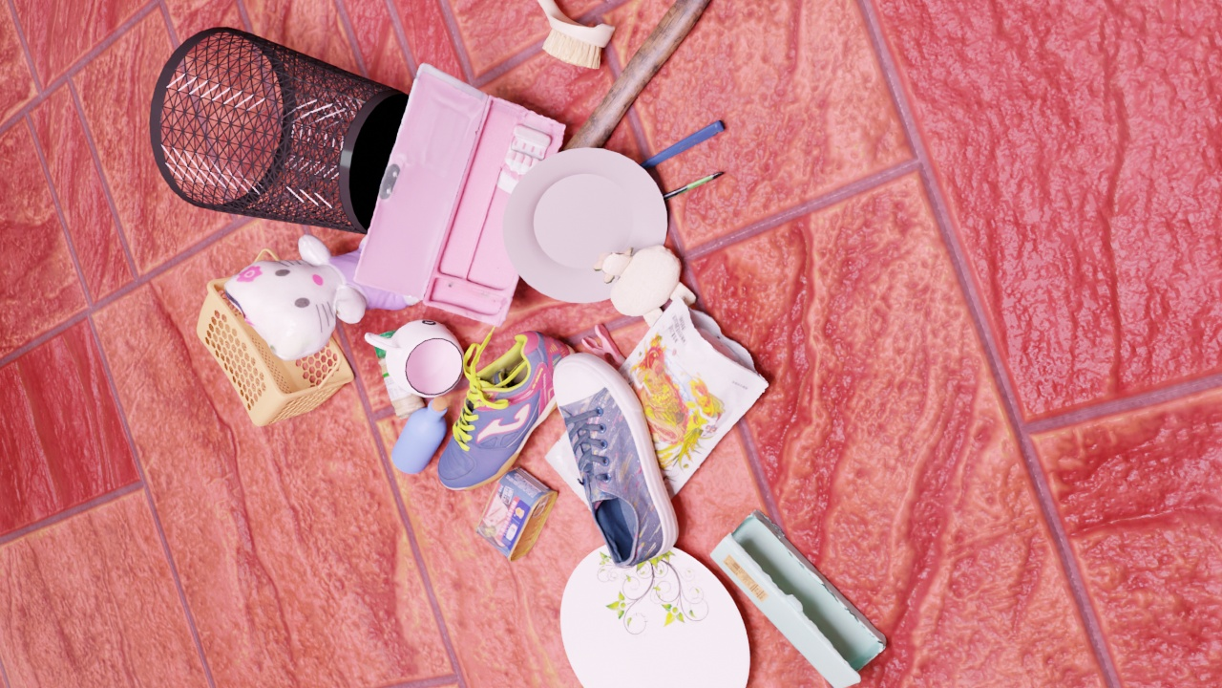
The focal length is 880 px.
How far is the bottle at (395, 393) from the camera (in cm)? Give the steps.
Edges: (378, 334), (411, 413)
Actual size parallel to the image plane ≈ 10.9 cm
Apparent size = sqrt((411 - 378)^2 + (413 - 334)^2) = 86 px
Distance = focal length * actual size / apparent size = 880 * 10.9 / 86 = 111.5 cm
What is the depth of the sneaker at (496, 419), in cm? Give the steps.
Edges: (524, 331), (477, 486)
Actual size parallel to the image plane ≈ 18.6 cm
Apparent size = sqrt((524 - 477)^2 + (486 - 331)^2) = 162 px
Distance = focal length * actual size / apparent size = 880 * 18.6 / 162 = 101.0 cm
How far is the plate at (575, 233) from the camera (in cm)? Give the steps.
Edges: (503, 225), (668, 225)
Actual size parallel to the image plane ≈ 17.4 cm
Apparent size = 668 - 503 = 165 px
Distance = focal length * actual size / apparent size = 880 * 17.4 / 165 = 92.8 cm
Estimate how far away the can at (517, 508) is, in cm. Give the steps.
Edges: (533, 476), (497, 549)
Actual size parallel to the image plane ≈ 9.7 cm
Apparent size = sqrt((533 - 497)^2 + (549 - 476)^2) = 81 px
Distance = focal length * actual size / apparent size = 880 * 9.7 / 81 = 105.4 cm
